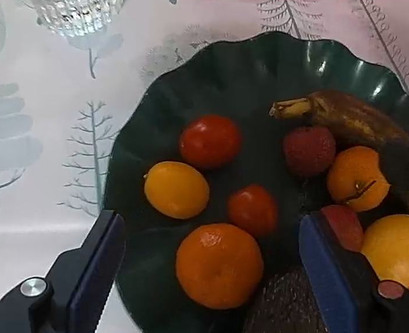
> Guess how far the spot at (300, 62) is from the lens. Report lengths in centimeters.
24.2
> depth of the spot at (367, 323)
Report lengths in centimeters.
7.2
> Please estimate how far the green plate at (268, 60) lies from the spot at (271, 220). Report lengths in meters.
0.114
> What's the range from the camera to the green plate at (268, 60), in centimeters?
24.1
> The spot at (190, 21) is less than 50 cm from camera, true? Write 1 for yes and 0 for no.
1
